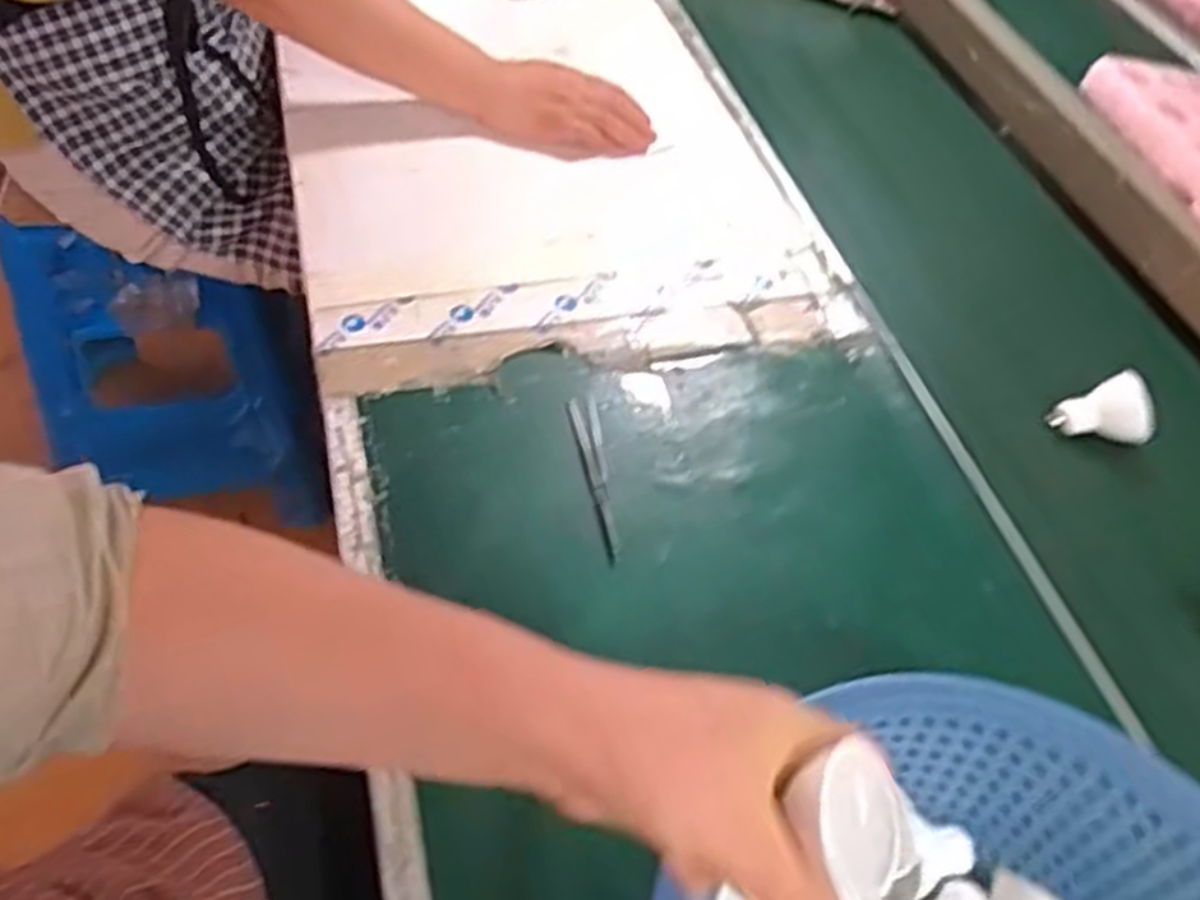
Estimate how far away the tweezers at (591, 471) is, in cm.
65.4
